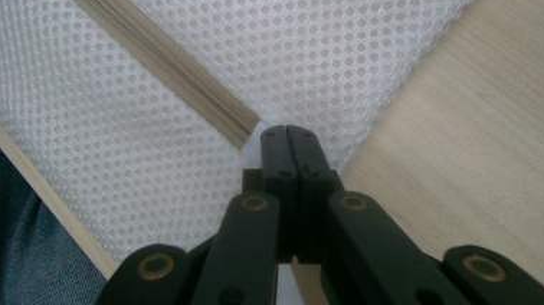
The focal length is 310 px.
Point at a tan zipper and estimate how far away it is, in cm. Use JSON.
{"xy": [159, 52], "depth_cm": 11.9}
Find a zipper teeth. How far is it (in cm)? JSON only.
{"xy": [173, 66], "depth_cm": 11.7}
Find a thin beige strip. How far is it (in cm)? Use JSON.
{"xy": [42, 186], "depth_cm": 12.6}
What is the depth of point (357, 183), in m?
0.100
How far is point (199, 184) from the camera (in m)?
0.099
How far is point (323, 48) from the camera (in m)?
0.110
